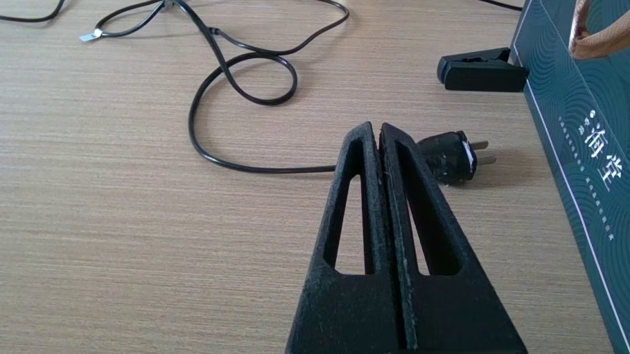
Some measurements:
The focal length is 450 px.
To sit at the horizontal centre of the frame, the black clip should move left.
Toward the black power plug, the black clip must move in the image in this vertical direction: down.
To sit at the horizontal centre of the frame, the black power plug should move left.
